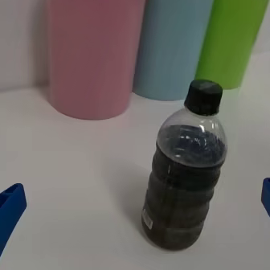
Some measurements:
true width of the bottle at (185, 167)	0.065 m.
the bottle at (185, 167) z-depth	0.285 m.
